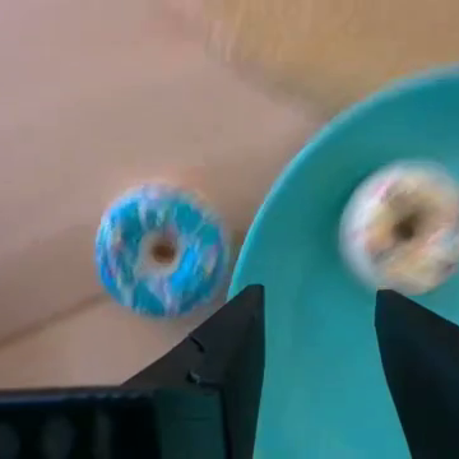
Is it at most 4cm in a straight line from the gripper's fingertips to the blue donut @ (160, 249)?

no

In comparison with the cream donut @ (406, 228), is the blue donut @ (160, 249) positioned left or right in the photo?

left

